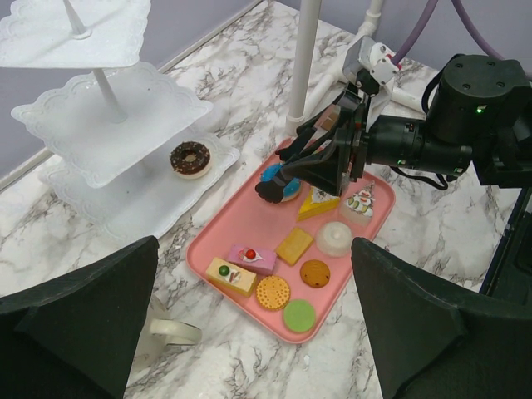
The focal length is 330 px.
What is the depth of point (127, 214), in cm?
51.9
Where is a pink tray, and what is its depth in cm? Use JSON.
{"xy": [228, 229], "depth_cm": 51.1}
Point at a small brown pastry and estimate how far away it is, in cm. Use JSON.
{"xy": [191, 155], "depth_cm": 56.1}
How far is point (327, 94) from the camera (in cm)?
66.8
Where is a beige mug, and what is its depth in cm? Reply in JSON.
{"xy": [161, 332], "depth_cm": 35.0}
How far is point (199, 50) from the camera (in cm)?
73.6
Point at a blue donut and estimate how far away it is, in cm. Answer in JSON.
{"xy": [267, 174], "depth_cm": 51.7}
